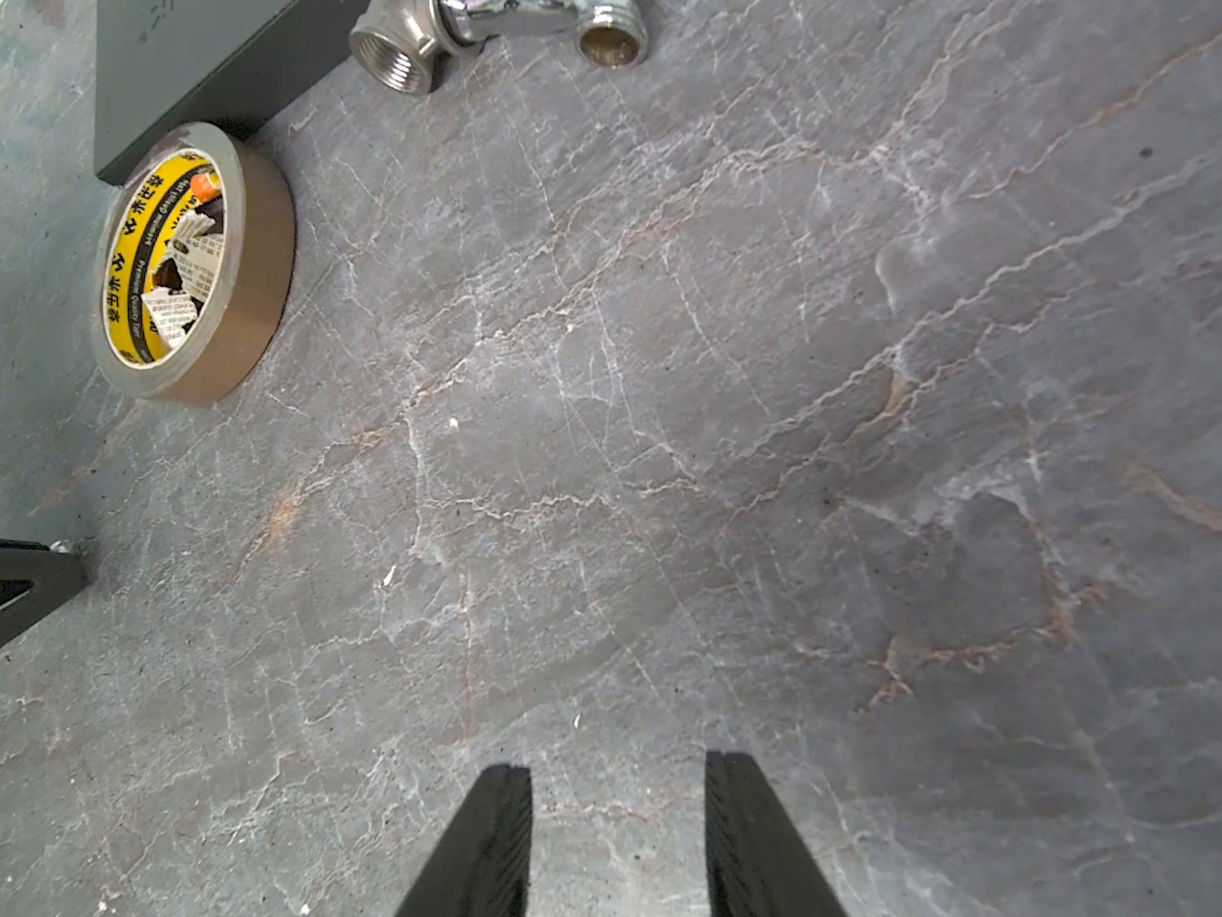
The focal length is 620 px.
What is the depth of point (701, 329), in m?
0.16
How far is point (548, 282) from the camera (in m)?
0.18
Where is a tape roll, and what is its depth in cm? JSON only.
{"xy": [193, 370], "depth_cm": 22.5}
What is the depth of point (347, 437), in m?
0.21
